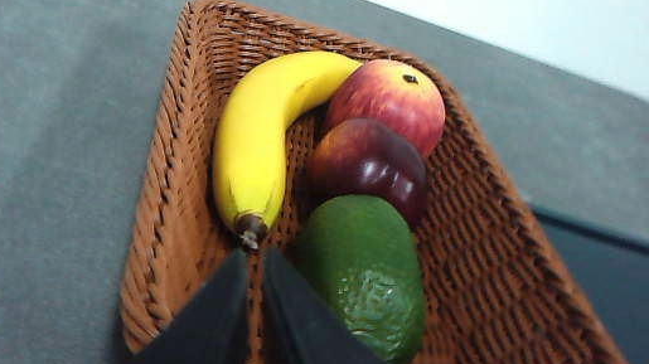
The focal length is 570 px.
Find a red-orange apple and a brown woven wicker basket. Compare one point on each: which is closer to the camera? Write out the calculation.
Red-orange apple: pixel (393, 101), depth ≈ 33.1 cm
Brown woven wicker basket: pixel (168, 155), depth ≈ 23.7 cm
Compare the depths: 23.7 < 33.1
Answer: brown woven wicker basket
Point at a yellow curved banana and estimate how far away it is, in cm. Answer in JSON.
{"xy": [258, 134], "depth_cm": 29.2}
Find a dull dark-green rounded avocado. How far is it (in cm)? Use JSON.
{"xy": [366, 276], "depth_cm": 22.1}
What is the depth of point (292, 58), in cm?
36.7
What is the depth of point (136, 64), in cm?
40.4
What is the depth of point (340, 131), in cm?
30.4
